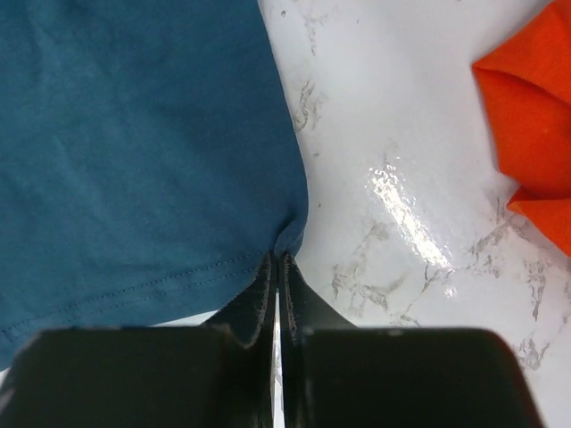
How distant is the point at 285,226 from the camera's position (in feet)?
0.482

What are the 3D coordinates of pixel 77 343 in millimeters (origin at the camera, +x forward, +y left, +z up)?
(33, 20, -12)

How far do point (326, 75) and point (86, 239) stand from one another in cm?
12.7

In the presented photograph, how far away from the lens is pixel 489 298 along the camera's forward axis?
0.145 metres

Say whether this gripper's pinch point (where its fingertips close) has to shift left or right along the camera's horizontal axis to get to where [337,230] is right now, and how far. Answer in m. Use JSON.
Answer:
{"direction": "right", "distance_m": 0.025}

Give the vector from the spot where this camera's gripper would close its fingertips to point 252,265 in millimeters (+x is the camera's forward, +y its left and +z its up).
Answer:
(2, 12, -1)

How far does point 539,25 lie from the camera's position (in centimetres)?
11.9

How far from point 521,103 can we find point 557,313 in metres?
0.087

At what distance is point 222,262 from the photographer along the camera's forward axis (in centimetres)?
15.2

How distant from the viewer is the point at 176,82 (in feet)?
0.466

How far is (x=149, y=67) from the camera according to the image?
0.142 m

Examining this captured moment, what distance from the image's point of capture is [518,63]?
0.122 m

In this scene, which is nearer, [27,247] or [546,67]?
[546,67]

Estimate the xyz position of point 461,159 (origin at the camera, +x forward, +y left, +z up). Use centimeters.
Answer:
(13.8, -7.1, 2.2)

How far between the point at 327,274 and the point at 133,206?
9.0cm

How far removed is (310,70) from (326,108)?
0.053ft

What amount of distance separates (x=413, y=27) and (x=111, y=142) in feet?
0.431

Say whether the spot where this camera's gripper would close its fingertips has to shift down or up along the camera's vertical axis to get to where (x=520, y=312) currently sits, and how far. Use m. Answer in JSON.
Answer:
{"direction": "down", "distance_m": 0.020}

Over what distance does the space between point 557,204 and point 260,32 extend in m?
0.124

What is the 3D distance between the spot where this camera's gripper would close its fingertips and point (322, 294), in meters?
0.024

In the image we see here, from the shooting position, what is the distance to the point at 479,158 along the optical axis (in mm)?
137

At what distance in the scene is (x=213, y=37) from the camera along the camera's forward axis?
0.138 m

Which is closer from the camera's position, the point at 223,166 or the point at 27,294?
the point at 223,166

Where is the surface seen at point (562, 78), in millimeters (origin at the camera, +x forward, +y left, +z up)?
(117, -95, 46)
